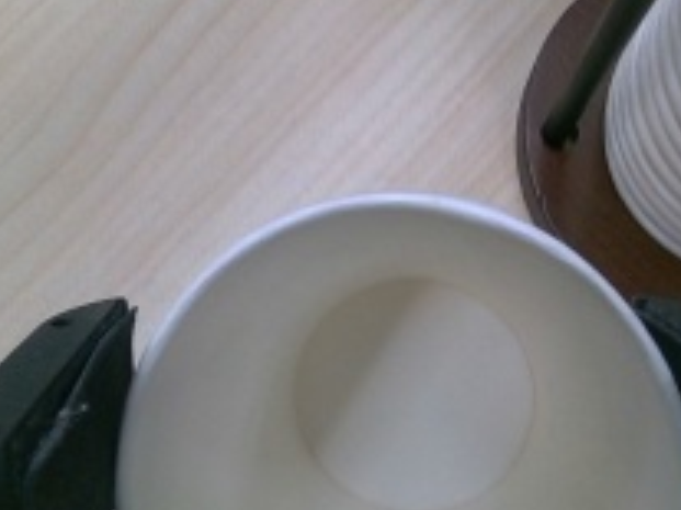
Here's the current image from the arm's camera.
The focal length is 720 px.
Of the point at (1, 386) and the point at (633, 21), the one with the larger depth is the point at (633, 21).
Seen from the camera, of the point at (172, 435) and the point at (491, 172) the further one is the point at (491, 172).
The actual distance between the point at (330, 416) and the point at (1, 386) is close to 6.2 cm.
